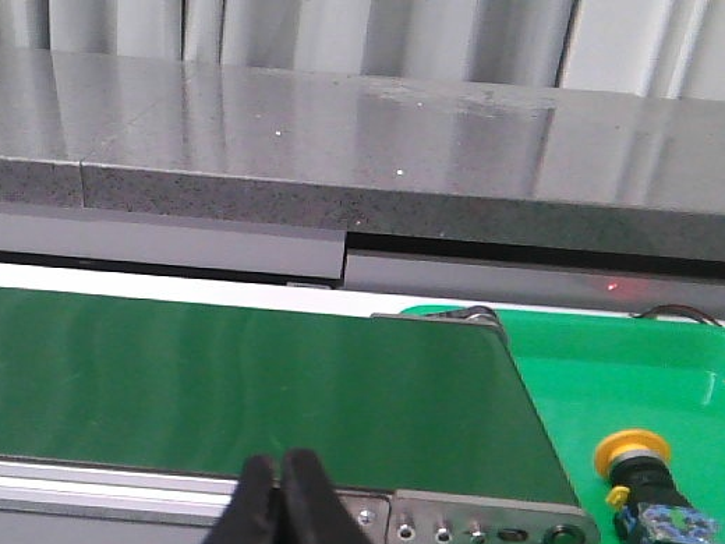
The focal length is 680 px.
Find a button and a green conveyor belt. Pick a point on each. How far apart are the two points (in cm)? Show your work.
Button: at (658, 507), depth ≈ 32.8 cm
Green conveyor belt: at (181, 377), depth ≈ 33.5 cm
Offset across the image ≈ 23.5 cm
Depth offset = 33.5 - 32.8 = 0.7 cm
Straight-line distance = sqrt(offset across the image^2 + depth offset^2) = sqrt(23.5^2 + 0.7^2) = 23.5 cm
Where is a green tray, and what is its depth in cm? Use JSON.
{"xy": [615, 361], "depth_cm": 49.6}
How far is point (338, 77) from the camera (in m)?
1.019
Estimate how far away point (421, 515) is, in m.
0.268
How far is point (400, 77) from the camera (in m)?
1.095
